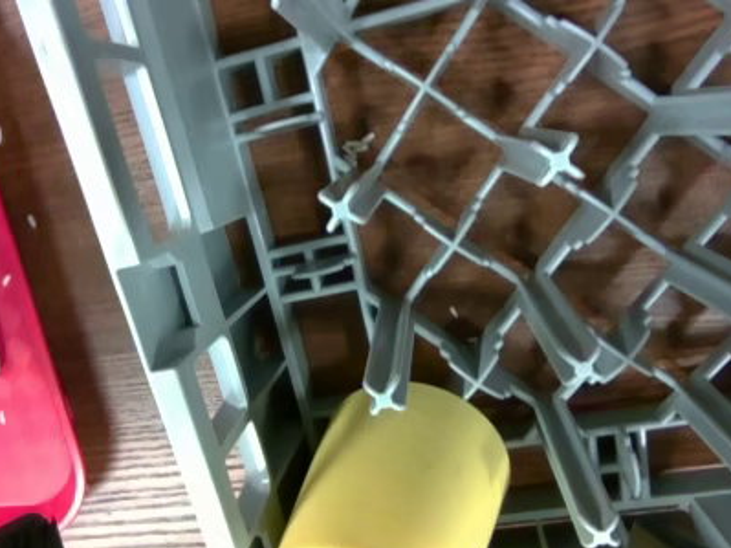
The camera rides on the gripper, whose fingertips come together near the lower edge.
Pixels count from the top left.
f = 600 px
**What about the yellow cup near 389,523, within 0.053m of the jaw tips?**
no

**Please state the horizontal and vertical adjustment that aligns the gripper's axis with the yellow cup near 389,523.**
right by 0.015m, down by 0.055m

